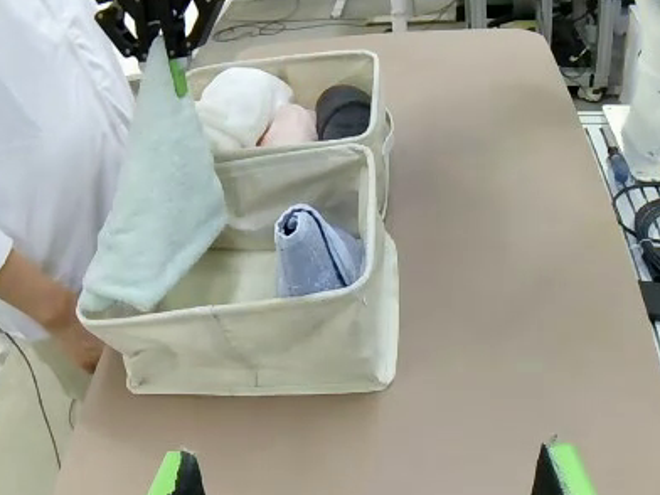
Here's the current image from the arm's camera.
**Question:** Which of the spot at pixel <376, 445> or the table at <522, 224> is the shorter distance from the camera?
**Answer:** spot at pixel <376, 445>

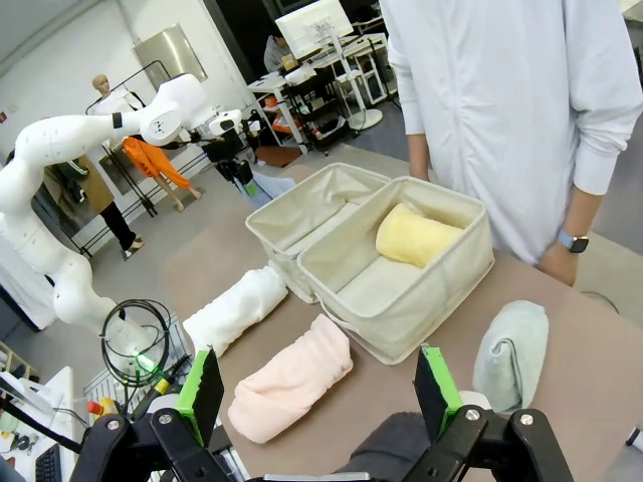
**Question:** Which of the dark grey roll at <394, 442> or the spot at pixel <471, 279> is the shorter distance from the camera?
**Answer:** dark grey roll at <394, 442>

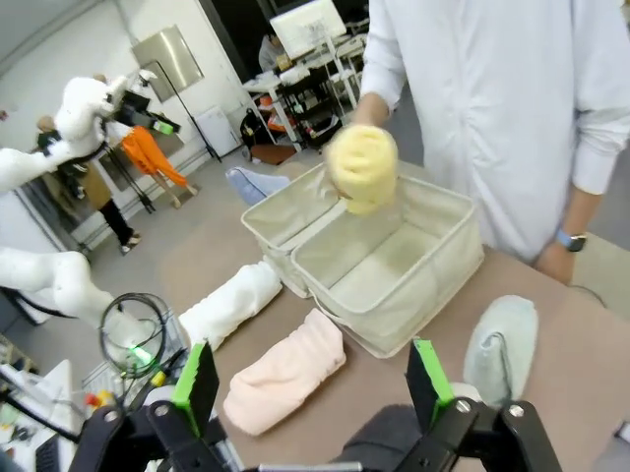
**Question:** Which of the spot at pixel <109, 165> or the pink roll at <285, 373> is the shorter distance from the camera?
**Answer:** pink roll at <285, 373>

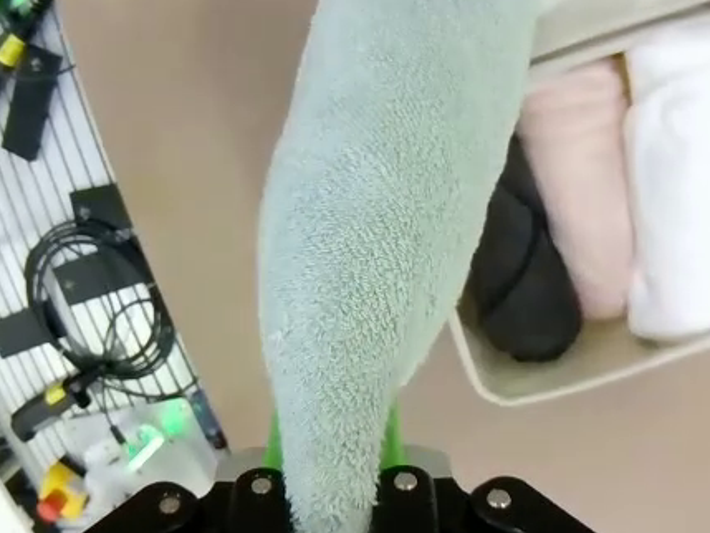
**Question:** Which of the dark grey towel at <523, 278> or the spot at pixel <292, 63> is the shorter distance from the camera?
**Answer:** dark grey towel at <523, 278>

